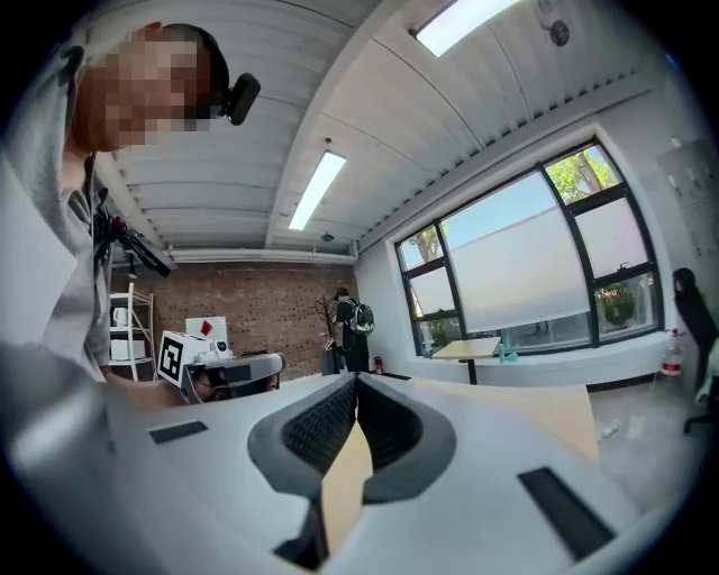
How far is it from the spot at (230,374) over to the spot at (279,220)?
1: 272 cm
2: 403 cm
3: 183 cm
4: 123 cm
1
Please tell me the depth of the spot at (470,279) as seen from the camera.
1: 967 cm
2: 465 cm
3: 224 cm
3
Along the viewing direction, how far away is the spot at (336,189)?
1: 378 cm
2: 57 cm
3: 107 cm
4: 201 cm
4
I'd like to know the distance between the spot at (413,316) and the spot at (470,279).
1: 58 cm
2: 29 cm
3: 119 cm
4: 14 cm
3
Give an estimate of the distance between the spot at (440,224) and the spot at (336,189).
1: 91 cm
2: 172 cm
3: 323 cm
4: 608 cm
2
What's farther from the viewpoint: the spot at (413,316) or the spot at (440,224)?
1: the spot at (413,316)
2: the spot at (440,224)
1
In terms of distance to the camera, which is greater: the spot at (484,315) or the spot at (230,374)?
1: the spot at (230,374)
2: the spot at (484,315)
2
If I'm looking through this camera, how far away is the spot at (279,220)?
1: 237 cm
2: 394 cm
1
